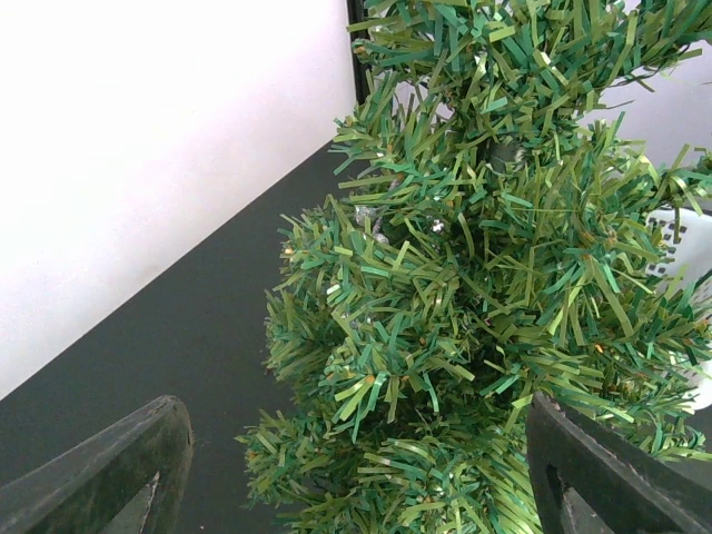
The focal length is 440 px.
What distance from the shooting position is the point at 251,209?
74.3 centimetres

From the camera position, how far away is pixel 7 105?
1.410ft

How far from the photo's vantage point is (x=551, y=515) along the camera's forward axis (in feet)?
0.271

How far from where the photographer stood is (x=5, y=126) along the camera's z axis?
0.434 m

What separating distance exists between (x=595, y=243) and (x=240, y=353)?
0.495m

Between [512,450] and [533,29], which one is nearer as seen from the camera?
[533,29]

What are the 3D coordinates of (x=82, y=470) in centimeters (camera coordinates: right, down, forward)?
(-3.9, 2.9, 6.2)

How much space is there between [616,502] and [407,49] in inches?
4.42

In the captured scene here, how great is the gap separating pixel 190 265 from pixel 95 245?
0.442ft

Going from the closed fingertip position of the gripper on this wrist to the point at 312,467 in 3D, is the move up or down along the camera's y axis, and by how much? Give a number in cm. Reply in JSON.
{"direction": "down", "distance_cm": 6.0}

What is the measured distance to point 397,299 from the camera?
0.491 feet

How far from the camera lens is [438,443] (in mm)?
153

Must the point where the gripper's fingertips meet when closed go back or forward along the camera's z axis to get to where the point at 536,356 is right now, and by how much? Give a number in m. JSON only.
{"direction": "forward", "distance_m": 0.049}

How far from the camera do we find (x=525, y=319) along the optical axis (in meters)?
0.153

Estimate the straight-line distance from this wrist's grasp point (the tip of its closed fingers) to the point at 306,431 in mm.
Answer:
139

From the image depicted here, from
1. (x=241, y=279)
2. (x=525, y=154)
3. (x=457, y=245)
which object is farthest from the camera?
(x=241, y=279)

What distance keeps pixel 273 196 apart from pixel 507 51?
0.684m

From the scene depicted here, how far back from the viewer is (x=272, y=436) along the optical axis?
0.665 ft

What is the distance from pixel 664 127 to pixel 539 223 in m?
0.711

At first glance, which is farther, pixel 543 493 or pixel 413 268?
pixel 413 268

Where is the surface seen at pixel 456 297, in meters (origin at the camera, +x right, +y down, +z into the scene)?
(0.036, 0.010, 0.159)

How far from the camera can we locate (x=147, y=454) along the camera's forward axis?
0.077 meters

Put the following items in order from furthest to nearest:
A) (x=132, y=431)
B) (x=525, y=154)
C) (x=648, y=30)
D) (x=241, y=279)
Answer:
(x=241, y=279)
(x=525, y=154)
(x=648, y=30)
(x=132, y=431)

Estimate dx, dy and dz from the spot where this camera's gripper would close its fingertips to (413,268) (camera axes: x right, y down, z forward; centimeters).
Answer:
(1.8, -3.4, 5.4)

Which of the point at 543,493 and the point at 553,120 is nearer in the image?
the point at 543,493

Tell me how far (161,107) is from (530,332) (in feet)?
1.866

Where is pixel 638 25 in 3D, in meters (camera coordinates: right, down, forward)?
(0.070, -0.061, 0.107)
